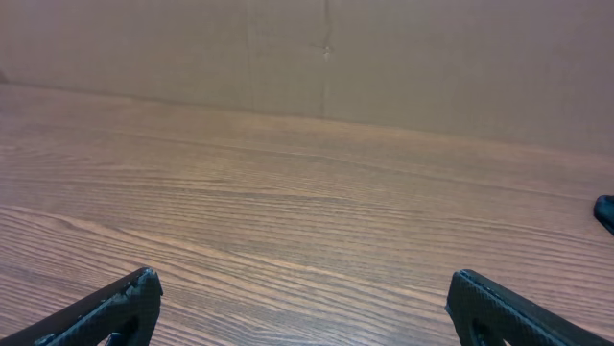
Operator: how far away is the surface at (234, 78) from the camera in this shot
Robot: 63.3 centimeters.
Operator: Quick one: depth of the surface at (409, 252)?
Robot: 33.6 centimeters.
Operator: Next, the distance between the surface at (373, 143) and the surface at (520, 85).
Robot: 25.9 centimeters.
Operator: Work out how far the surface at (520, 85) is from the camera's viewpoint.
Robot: 51.4 centimeters.
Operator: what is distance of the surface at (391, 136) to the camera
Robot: 57.6 centimeters.
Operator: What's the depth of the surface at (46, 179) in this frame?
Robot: 43.4 centimeters.
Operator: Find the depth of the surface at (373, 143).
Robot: 55.1 centimeters.
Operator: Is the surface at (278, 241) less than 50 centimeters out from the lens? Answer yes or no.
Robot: Yes.
